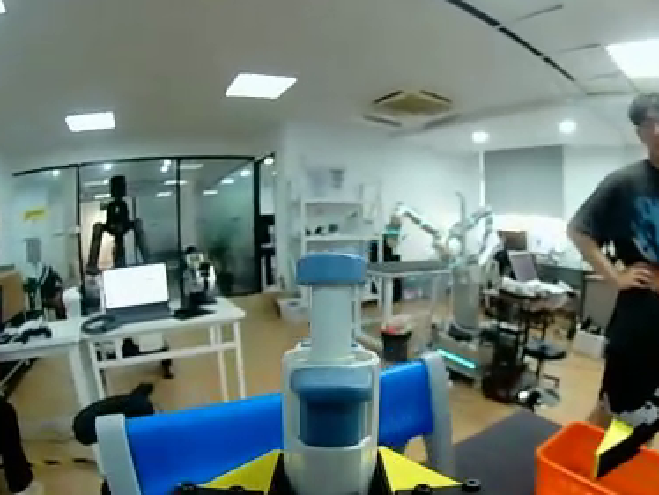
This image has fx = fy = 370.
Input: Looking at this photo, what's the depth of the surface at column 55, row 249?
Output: 441.0 centimetres.
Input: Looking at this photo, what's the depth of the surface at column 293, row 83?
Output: 354.6 centimetres.
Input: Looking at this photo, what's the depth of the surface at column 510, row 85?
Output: 318.6 centimetres.
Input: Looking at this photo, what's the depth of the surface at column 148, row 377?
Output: 265.6 centimetres.
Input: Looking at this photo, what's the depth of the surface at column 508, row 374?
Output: 241.7 centimetres.
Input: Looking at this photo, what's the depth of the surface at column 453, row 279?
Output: 288.8 centimetres.
